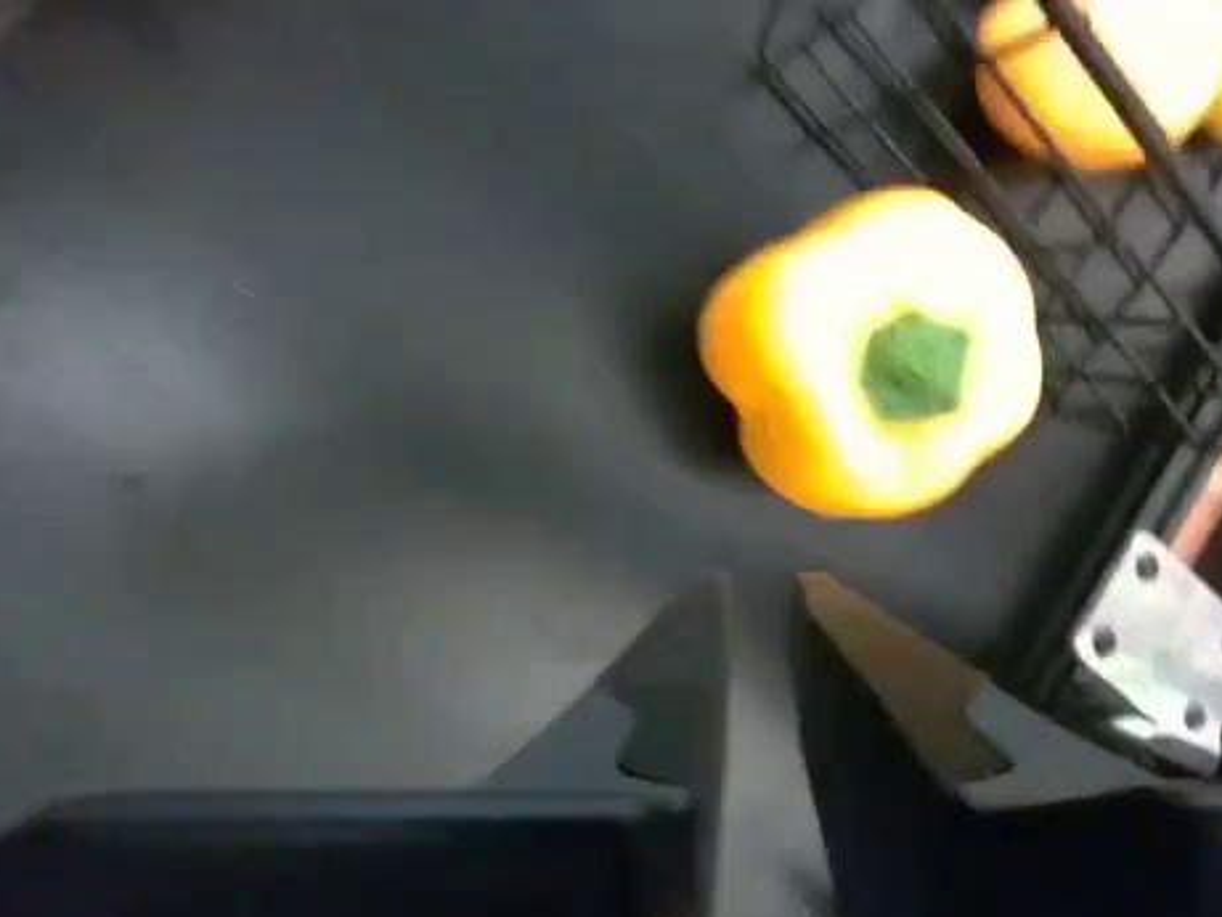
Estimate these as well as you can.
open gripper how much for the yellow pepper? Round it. Approximately 8 centimetres.
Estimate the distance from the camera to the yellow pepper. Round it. Approximately 20 centimetres.
